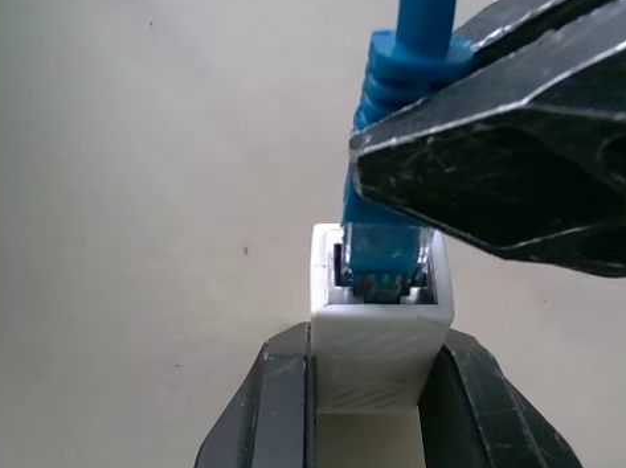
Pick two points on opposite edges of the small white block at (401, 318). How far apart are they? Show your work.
Real span ~ 2.0 cm
Endpoints: (311, 318), (451, 318)
Span in pixels = 451 - 311 = 140 px
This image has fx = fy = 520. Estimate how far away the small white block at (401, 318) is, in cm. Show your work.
Depth = focal length * real span / span in pixels = 520 * 2.0 / 140 = 7.4 cm
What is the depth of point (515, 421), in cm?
6.8
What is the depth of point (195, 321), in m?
0.108
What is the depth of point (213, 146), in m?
0.127
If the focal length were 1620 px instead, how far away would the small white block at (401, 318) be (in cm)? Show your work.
Depth = focal length * real span / span in pixels = 1620 * 2.0 / 140 = 23.1 cm
